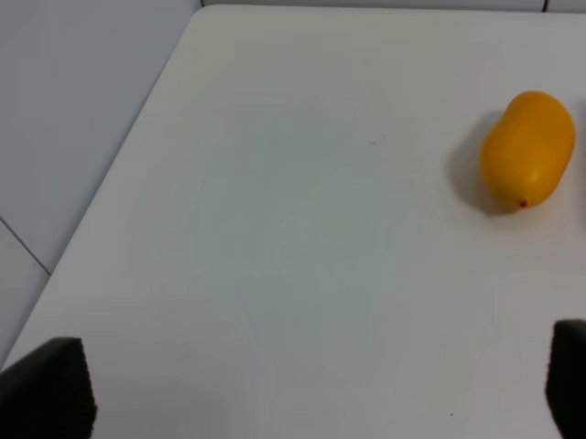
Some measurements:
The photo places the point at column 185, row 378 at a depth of 0.37 m.
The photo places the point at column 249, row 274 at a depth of 0.42 m.
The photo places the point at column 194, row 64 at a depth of 0.61 m.
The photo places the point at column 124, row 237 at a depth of 0.45 m.
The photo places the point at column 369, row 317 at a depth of 0.38 m.
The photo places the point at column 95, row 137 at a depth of 0.50 m.
